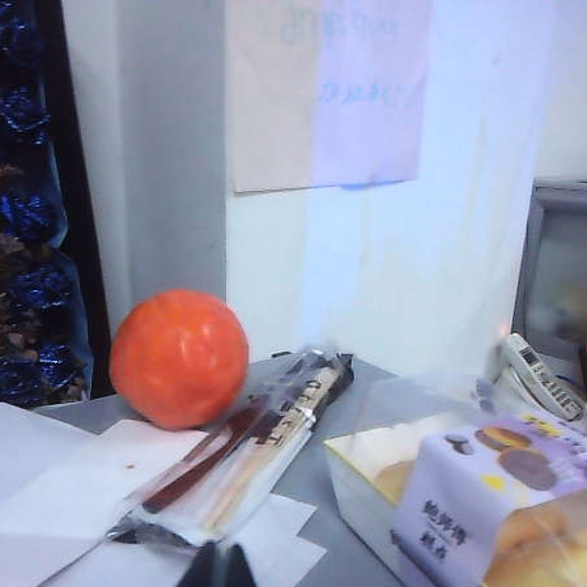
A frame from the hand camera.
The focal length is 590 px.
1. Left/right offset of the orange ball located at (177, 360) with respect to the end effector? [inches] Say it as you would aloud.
Left by two inches
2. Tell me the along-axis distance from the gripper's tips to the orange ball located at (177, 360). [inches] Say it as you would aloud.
Eight inches
